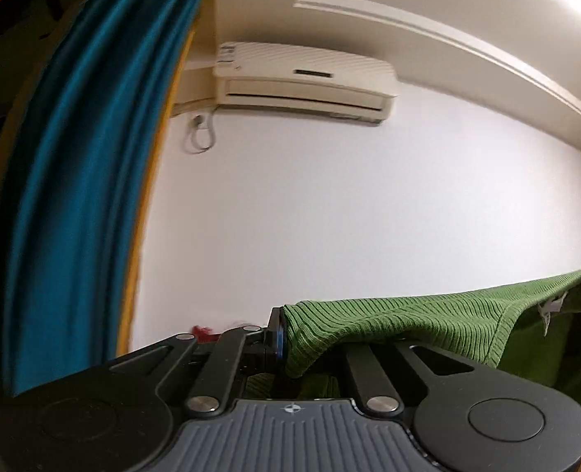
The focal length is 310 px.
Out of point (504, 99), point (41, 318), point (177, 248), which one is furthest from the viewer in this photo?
point (504, 99)

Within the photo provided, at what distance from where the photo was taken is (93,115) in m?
0.45

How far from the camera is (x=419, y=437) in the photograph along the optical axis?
0.05 metres

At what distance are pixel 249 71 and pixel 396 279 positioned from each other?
3.114 feet

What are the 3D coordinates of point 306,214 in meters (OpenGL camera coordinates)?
(0.058, 0.079, -1.129)

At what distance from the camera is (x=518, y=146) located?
4.587 ft

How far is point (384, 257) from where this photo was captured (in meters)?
1.15

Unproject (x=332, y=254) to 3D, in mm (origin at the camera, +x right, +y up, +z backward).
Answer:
(154, -66, -1120)

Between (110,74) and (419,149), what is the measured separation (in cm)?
122.4

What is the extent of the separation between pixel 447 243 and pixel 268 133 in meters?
0.88

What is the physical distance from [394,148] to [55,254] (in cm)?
125.7

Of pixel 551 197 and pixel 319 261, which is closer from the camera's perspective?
pixel 319 261

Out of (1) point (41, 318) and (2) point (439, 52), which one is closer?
(1) point (41, 318)

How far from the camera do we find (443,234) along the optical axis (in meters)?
1.21

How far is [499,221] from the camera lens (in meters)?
1.27

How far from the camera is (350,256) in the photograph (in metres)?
1.13

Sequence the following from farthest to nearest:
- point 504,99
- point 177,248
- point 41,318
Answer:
point 504,99 → point 177,248 → point 41,318

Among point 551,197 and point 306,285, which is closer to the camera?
point 306,285

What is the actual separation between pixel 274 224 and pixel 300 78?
0.55 metres

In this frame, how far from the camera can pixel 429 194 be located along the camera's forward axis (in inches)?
48.26

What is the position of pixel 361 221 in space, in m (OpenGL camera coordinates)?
(0.272, 0.057, -1.157)

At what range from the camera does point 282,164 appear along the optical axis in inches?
45.24

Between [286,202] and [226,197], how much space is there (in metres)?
0.22
